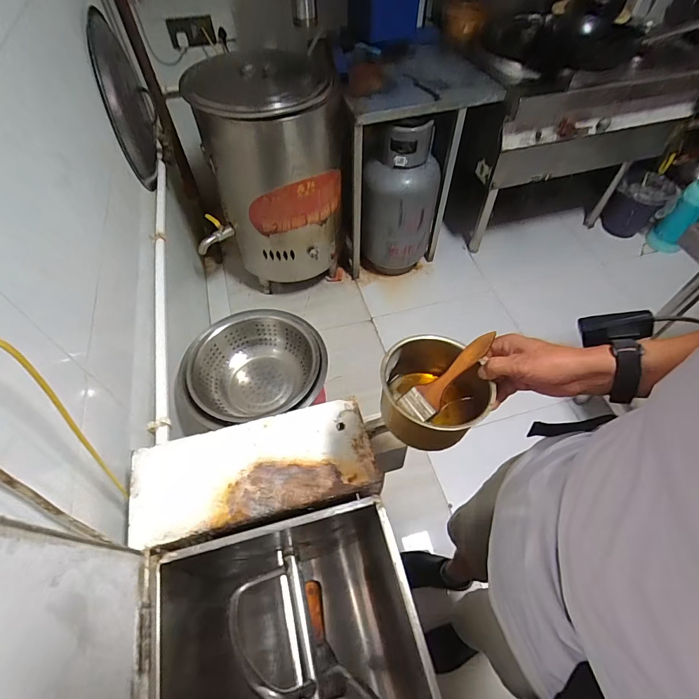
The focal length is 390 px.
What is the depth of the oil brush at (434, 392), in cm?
48.4
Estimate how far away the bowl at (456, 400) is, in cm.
50.8
